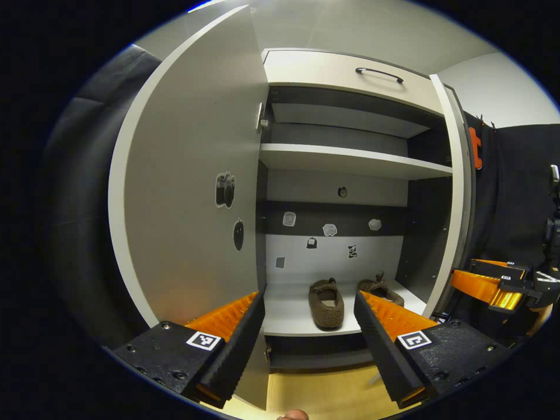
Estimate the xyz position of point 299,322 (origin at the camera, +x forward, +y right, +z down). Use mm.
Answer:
(402, 38, 333)

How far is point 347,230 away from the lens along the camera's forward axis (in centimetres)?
59.6

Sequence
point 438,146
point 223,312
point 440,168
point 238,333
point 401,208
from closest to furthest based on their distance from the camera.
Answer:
point 238,333, point 223,312, point 440,168, point 438,146, point 401,208

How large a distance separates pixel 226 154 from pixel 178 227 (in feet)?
0.372

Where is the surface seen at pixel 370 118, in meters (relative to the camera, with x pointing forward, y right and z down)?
(0.417, 0.241, -0.296)

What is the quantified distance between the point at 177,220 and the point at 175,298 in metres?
0.061

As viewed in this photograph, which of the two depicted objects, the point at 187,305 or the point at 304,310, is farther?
the point at 304,310

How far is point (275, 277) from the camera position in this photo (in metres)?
0.632

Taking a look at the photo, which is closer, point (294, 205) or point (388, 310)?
point (388, 310)

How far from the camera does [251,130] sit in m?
0.272

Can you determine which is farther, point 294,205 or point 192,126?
point 294,205

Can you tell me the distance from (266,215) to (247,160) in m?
0.352

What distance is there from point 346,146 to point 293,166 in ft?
0.722

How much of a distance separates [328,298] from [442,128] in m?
0.661

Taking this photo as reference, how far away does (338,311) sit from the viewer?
0.348 metres

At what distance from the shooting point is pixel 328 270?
0.614 meters

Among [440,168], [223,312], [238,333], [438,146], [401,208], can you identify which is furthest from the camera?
[401,208]

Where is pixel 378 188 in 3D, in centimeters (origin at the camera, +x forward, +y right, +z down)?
(57.4, 33.5, -8.6)

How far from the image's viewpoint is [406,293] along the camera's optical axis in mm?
467

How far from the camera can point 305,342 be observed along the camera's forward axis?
19.70 inches

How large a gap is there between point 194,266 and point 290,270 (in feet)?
1.757

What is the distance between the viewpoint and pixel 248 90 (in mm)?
217

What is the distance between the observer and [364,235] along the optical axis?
59.2cm
